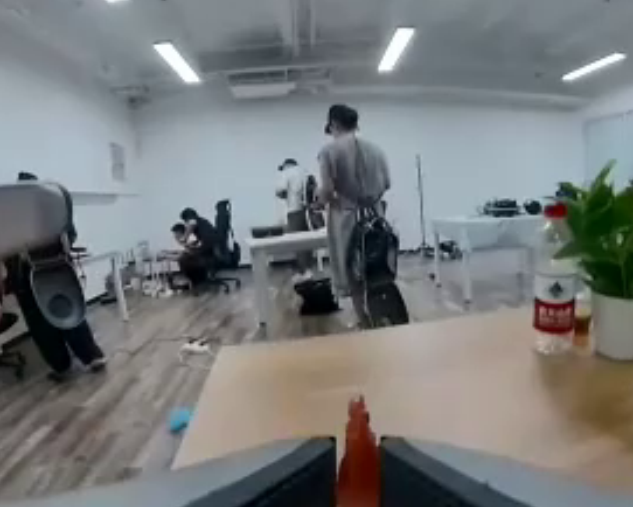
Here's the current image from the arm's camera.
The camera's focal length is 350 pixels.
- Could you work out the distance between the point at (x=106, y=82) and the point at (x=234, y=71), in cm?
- 198.2 cm
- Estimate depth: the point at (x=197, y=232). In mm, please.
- 4678 mm
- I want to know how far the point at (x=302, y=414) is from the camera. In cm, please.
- 41.7 cm
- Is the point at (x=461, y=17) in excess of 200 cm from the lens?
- Yes
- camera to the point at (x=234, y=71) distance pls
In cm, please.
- 475.2 cm
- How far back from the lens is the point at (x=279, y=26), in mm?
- 4250 mm
